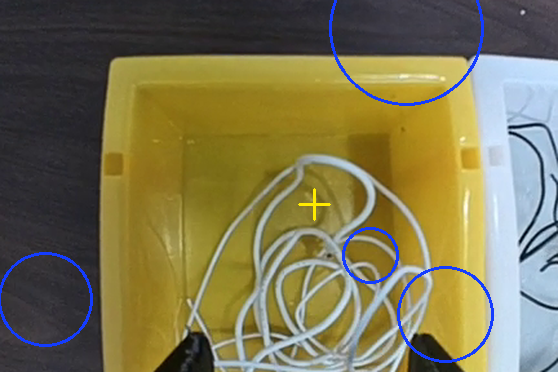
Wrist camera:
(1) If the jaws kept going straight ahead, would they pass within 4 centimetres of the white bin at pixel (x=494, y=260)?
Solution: no
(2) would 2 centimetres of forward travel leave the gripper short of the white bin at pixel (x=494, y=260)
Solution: yes
